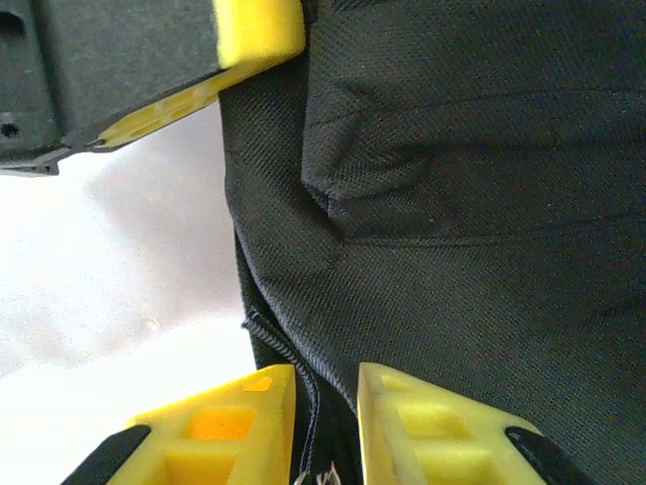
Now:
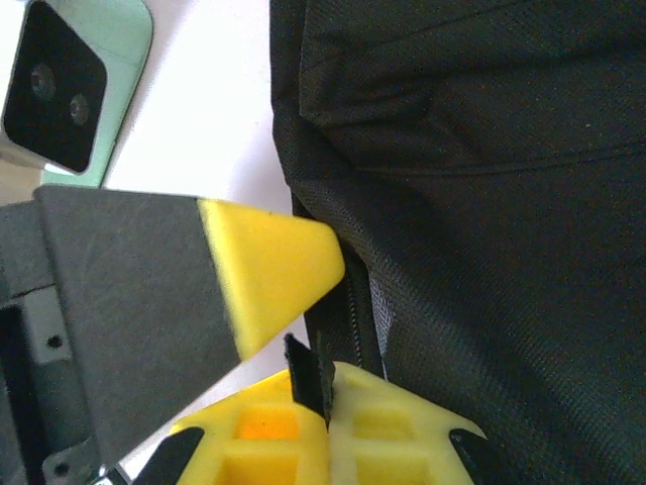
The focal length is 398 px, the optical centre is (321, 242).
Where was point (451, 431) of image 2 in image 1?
on the gripper
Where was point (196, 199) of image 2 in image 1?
moved
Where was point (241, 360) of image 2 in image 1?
moved
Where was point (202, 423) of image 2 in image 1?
on the gripper
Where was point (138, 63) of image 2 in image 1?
out of view
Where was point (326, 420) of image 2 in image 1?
on the gripper
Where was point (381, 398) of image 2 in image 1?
on the gripper
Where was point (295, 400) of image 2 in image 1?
on the gripper
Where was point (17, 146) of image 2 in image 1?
out of view
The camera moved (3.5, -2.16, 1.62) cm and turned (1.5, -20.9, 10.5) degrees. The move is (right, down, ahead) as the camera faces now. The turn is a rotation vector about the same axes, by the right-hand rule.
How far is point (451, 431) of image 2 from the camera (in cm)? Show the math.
Match in image 1: it moves with the camera, so can't triangulate
Estimated depth ≈ 6.2 cm
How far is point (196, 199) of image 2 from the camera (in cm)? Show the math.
Match in image 1: it moved, so can't triangulate
Estimated depth ≈ 8.1 cm
